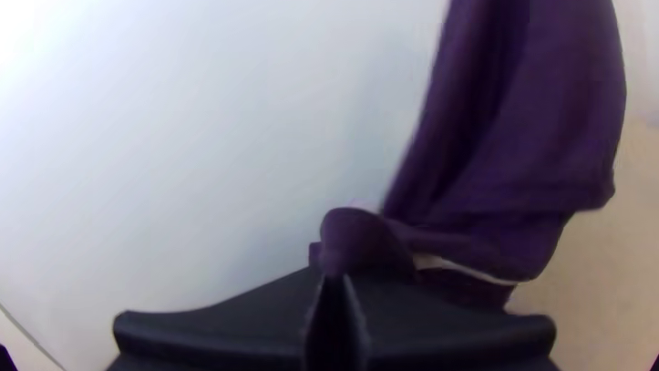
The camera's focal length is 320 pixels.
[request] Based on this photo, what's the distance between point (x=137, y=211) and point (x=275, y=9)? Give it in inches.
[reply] 16.8 in
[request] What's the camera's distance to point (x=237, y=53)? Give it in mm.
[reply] 465 mm
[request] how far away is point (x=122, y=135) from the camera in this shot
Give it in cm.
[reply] 44.7 cm
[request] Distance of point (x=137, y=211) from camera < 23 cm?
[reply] No
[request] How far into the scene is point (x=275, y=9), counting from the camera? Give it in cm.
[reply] 45.7 cm
